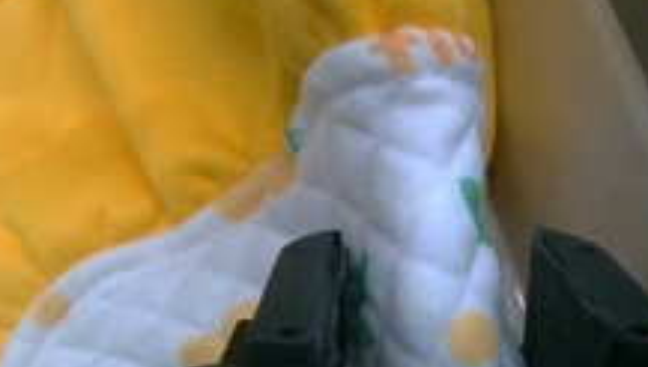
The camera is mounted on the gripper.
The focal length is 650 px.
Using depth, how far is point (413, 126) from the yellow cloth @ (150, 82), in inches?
roughly 2.7 inches

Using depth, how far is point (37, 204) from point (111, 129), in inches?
roughly 0.9 inches

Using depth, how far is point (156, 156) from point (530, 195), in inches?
roughly 3.0 inches

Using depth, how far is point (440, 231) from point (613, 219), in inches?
roughly 1.8 inches

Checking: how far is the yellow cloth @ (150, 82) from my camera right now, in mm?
The yellow cloth @ (150, 82) sits about 134 millimetres away.

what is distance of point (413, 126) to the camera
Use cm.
Close to 8.4 centimetres.

